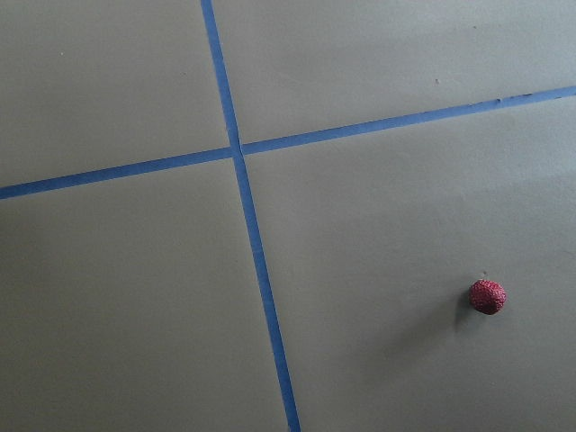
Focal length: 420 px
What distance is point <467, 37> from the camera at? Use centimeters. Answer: That's 41.6 centimeters.
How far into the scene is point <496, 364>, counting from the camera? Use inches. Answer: Estimated at 15.4 inches.
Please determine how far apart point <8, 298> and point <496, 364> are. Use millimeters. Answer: approx 435 millimeters
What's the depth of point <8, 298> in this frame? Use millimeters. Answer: Maybe 347 millimeters.
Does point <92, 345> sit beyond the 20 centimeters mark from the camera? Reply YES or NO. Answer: YES
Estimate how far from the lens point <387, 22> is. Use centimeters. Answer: Approximately 40.8 centimeters.
